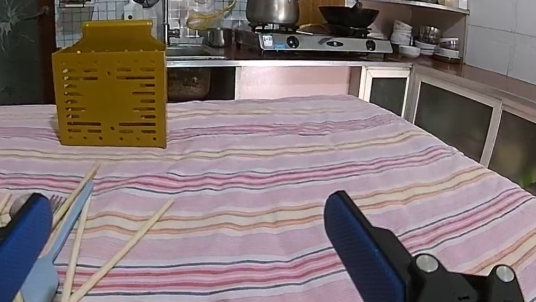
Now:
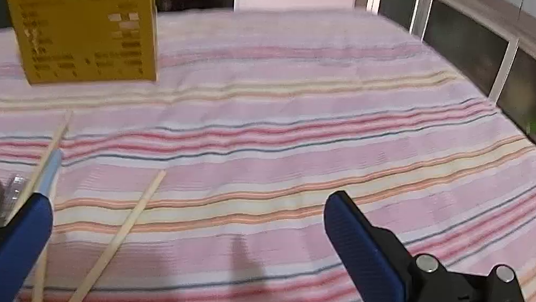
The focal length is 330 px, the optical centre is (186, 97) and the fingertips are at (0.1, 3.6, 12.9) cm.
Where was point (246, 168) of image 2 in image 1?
[235, 198]
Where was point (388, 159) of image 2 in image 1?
[350, 190]
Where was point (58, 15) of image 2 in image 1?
[92, 89]
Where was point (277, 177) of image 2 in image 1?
[259, 204]
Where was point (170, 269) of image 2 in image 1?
[174, 255]
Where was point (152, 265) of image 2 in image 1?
[161, 253]
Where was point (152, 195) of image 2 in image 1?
[163, 213]
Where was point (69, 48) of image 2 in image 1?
[98, 116]
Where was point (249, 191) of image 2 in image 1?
[237, 210]
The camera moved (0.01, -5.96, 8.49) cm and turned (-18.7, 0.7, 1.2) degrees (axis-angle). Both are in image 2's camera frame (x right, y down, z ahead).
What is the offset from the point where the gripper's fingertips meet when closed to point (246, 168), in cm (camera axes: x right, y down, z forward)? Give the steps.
In image 1: (235, 198)
Lens distortion: small
Corrected for the turn = (235, 198) rotated by (18.7, -0.7, -1.2) degrees = (230, 86)
Disparity in y = 86 - 168 = -82 px
Pixels from centre = 86 - 97 = -11 px
Depth = (focal length * move down - pixels from centre * move ahead) / disparity = (330 * (-5.96) - (-11) * 8.49) / (-82) = (-1966.8 - (-93.39)) / (-82) = -1873.41 / (-82) = 22.8 cm
Right of the camera ≈ 4.3 cm
Down from the camera ≈ 5.1 cm
From the fingertips = (right, down, depth) - fingertips = (4.3, 5.1, 22.8) - (0.1, 3.6, 12.9) = (4.2, 1.5, 9.9) cm
Is that point where the fingertips would close? no
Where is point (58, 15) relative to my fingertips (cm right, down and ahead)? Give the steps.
In image 1: (92, 89)
Lens distortion: too large to triangulate
Estimated depth ≈ 30.9 cm
Right of the camera ≈ -12.9 cm
Down from the camera ≈ -8.2 cm
From the fingertips = (right, down, depth) - fingertips = (-12.9, -8.2, 30.9) - (0.1, 3.6, 12.9) = (-13.0, -11.8, 18.0) cm
Is that point where the fingertips would close? no
